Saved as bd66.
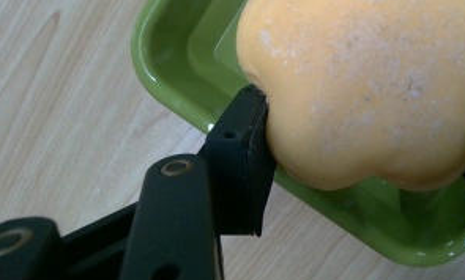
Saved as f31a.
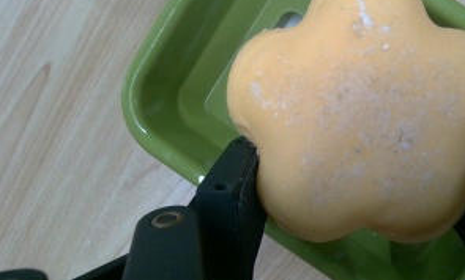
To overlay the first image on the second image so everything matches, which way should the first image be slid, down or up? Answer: down
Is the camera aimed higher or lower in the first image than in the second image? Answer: lower
